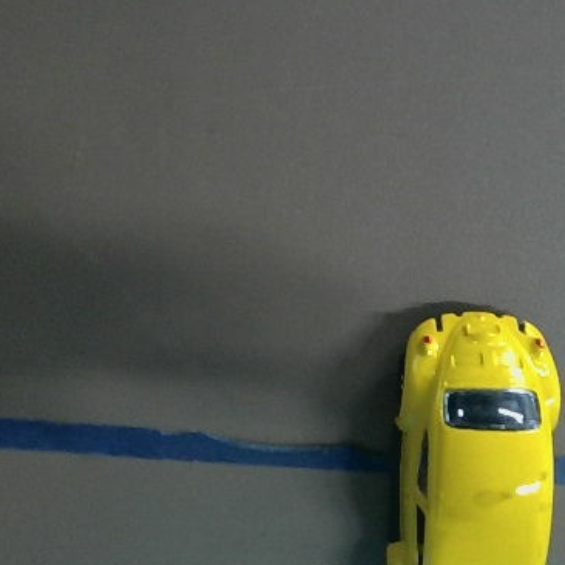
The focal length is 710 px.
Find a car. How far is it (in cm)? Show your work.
Position in the image: (480, 405)
Endpoints: (400, 465), (552, 476)
Size in pixels = sqrt((552 - 400)**2 + (476 - 465)**2) = 152 px
Real size ~ 4.4 cm
Depth = focal length * real size / size in pixels = 710 * 4.4 / 152 = 20.6 cm
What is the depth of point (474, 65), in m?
0.21
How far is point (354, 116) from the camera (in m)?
0.21
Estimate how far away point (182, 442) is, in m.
0.22
